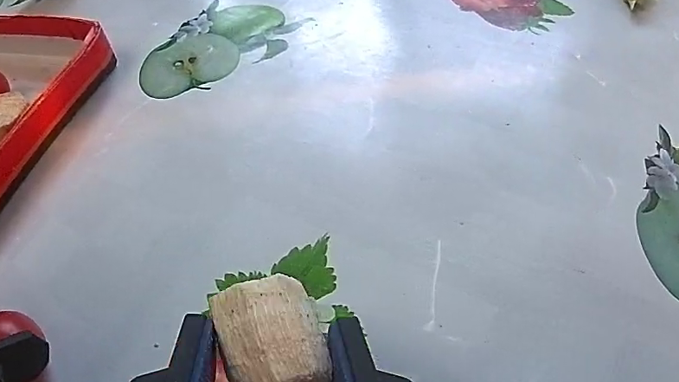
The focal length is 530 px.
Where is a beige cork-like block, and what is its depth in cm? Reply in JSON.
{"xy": [275, 349], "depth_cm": 11.0}
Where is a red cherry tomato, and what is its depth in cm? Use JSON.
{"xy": [5, 322], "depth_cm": 16.8}
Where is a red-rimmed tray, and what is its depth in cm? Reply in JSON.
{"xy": [54, 44], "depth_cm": 31.3}
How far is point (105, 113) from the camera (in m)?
0.277
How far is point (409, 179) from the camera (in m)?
0.210
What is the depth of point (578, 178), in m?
0.194
